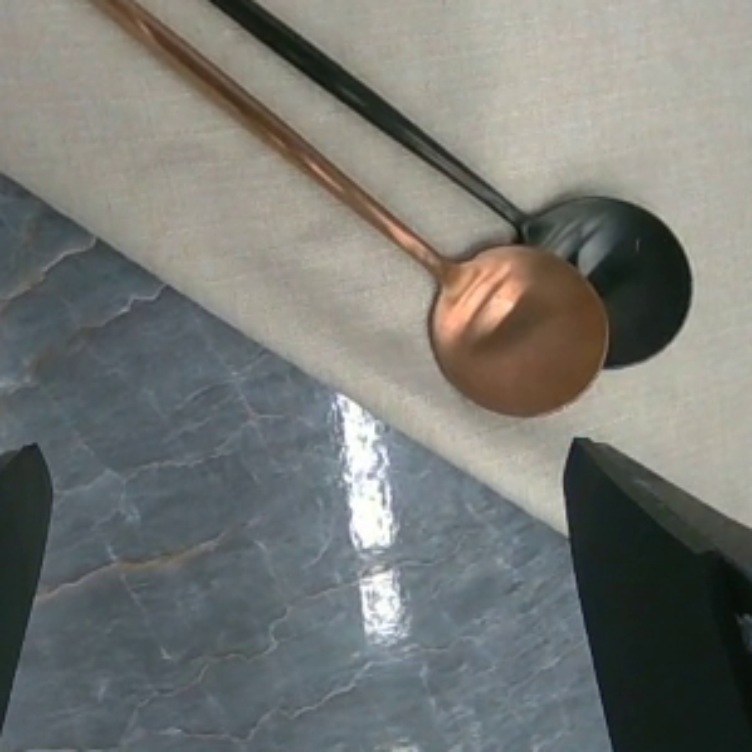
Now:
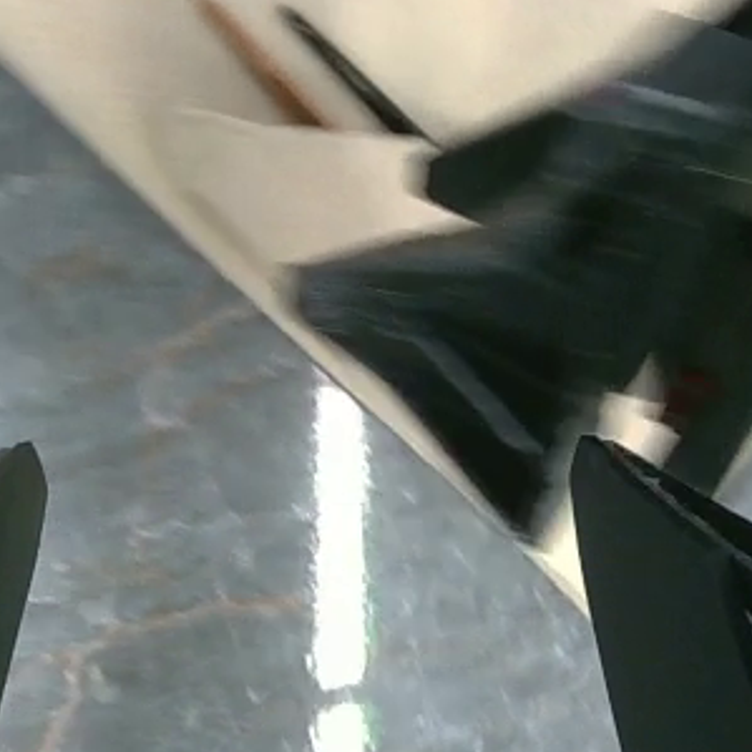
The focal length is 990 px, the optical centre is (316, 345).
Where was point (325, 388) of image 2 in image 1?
[192, 321]
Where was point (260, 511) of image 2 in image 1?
[140, 464]
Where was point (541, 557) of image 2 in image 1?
[467, 467]
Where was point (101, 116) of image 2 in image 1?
out of view
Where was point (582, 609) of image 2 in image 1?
[520, 515]
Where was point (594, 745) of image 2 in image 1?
[550, 651]
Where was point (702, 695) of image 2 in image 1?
on the gripper
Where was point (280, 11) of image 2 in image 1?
out of view
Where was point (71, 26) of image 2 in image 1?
out of view
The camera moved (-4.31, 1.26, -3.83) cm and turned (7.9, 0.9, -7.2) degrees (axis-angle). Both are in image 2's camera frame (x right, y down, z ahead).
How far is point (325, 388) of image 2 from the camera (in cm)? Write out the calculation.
Same point in image 1: (192, 321)
Lens distortion: small
With the camera's turn undone = (192, 321) rotated by (-7.9, -0.9, 7.2) degrees = (171, 441)
Parallax in x = 171 - 325 = -154 px
Pixels from centre = 171 - 316 = -145 px
Depth = (focal length * move right - pixels from centre * move ahead) / parallax = (990 * (-4.31) - (-145) * (-3.83)) / (-154) = (-4266.9 - 555.35) / (-154) = -4822.25 / (-154) = 31.3 cm
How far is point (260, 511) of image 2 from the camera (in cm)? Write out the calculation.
Same point in image 1: (140, 464)
Lens distortion: small
With the camera's turn undone = (140, 464) rotated by (-7.9, -0.9, 7.2) degrees = (97, 581)
Parallax in x = 97 - 260 = -163 px
Pixels from centre = 97 - 316 = -219 px
Depth = (focal length * move right - pixels from centre * move ahead) / parallax = (990 * (-4.31) - (-219) * (-3.83)) / (-163) = (-4266.9 - 838.77) / (-163) = -5105.67 / (-163) = 31.3 cm
